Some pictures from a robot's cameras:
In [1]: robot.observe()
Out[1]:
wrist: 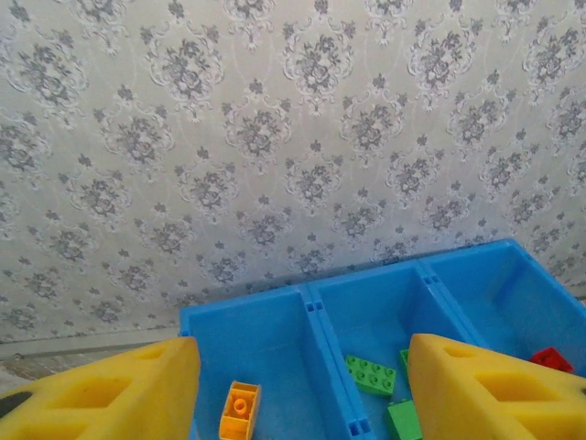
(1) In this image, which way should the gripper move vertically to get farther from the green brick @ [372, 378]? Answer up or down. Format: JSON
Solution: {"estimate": "up"}
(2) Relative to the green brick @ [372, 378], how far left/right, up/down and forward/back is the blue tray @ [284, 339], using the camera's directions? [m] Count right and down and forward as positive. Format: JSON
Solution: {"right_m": -0.111, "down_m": -0.035, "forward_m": 0.041}
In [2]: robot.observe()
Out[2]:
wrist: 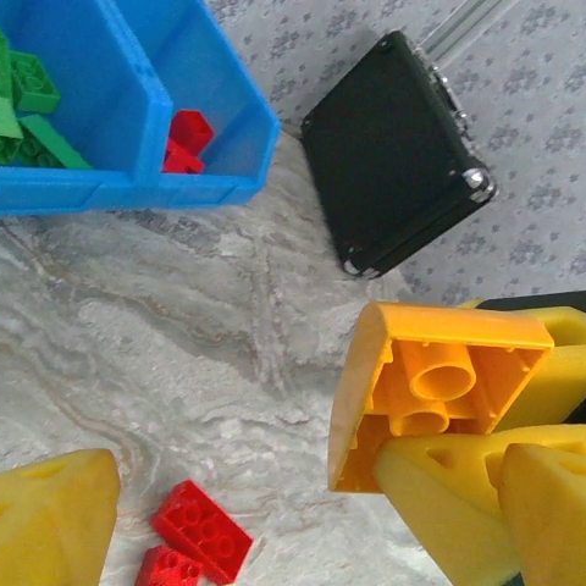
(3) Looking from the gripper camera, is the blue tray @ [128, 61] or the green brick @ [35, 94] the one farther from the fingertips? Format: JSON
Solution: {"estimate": "green brick"}
